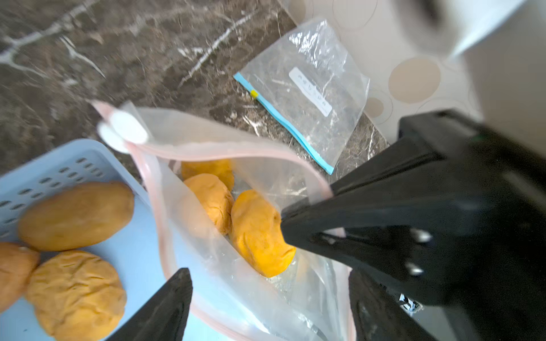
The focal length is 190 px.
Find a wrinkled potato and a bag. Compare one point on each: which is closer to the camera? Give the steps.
Wrinkled potato: at (76, 218), depth ≈ 18.4 cm
Bag: at (304, 77), depth ≈ 44.4 cm
Depths: 18.4 < 44.4
Answer: wrinkled potato
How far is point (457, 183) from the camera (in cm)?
6.5
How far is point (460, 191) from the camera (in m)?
0.063
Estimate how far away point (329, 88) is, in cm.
46.0
